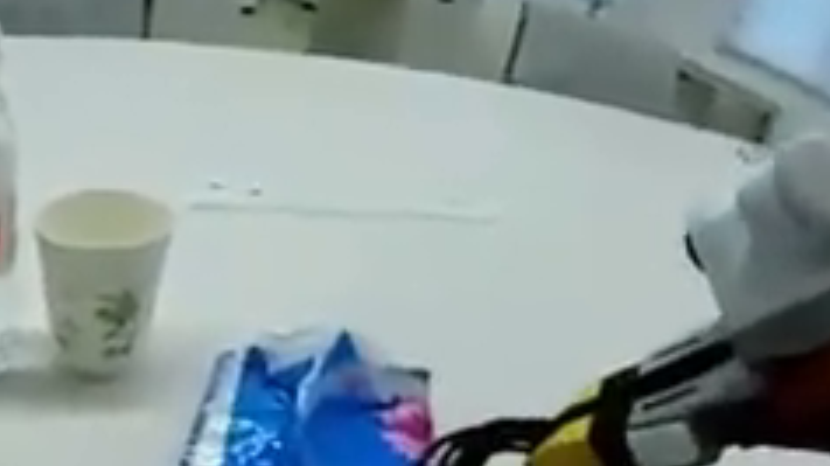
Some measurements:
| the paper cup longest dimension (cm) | 9.5 |
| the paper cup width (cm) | 5.5 |
